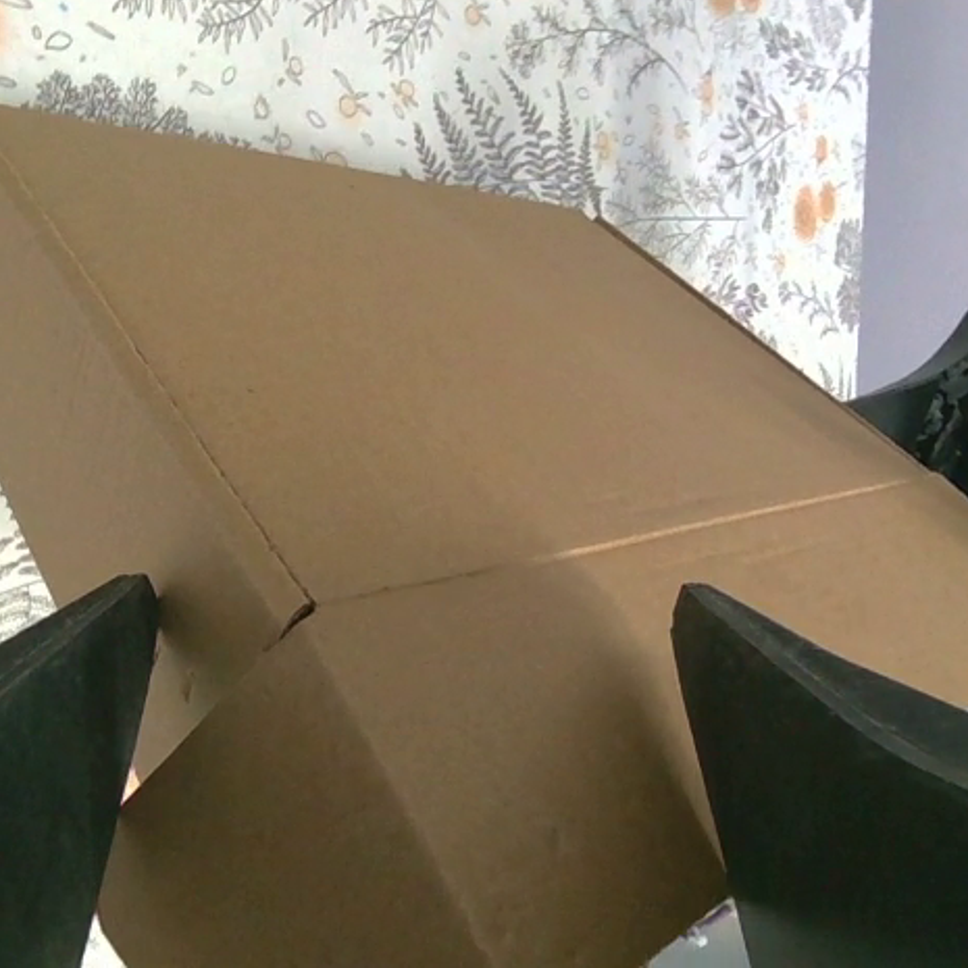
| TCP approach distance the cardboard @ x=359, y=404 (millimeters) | 40 |
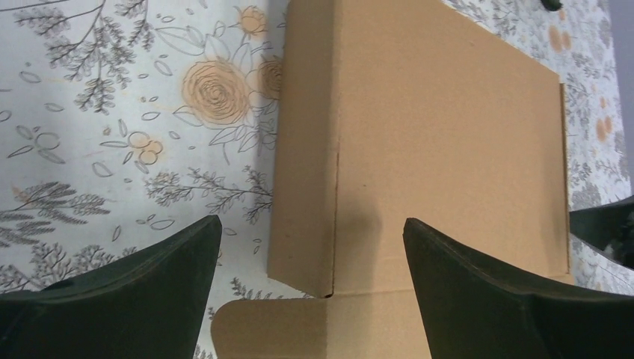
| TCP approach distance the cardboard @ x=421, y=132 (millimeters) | 62 |
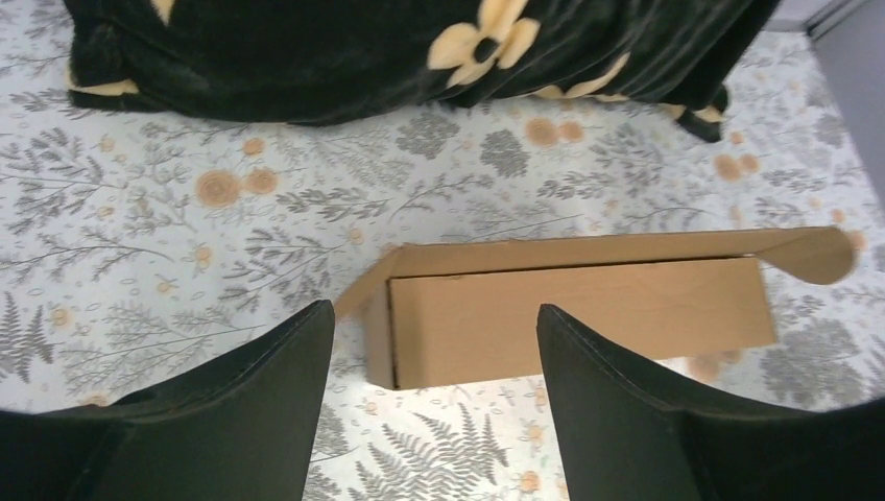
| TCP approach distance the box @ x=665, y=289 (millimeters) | 85 |
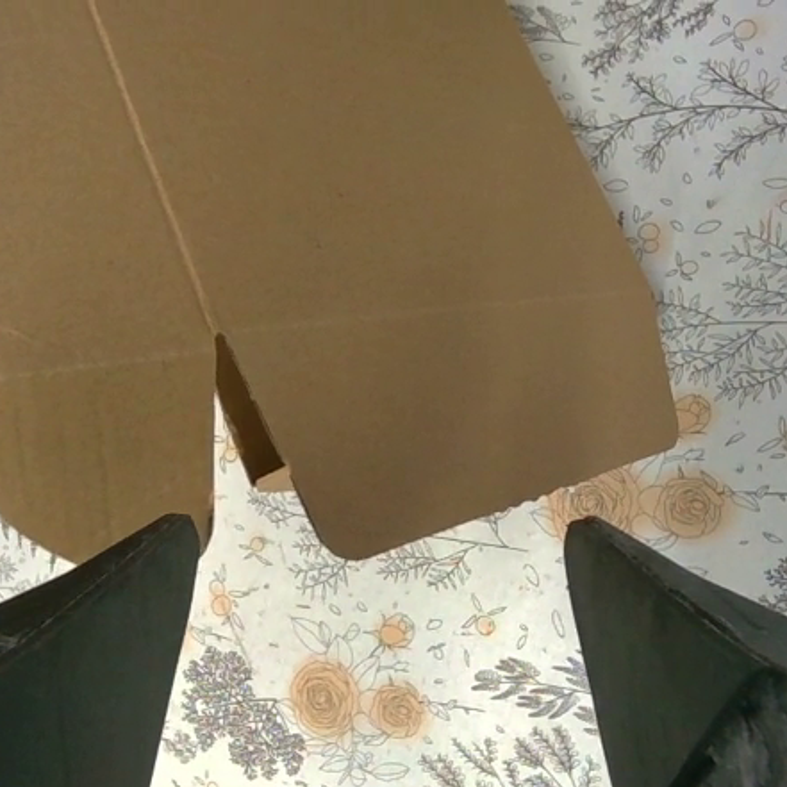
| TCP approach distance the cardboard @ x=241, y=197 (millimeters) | 87 |
